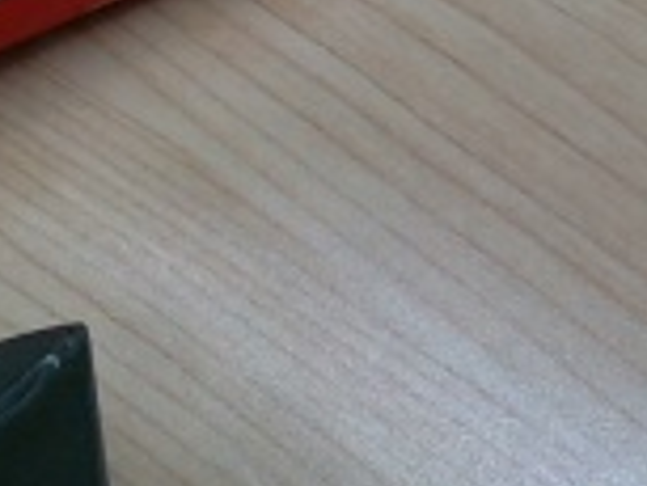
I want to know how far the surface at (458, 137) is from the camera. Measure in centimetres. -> That's 12.4 cm.
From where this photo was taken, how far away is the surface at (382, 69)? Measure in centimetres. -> Around 13.2 cm.
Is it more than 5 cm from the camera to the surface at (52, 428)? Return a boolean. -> True
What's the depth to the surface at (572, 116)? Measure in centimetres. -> Somewhere near 12.3 cm.
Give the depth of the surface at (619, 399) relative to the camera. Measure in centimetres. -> Depth: 10.2 cm.
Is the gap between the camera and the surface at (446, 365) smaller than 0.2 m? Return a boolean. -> True
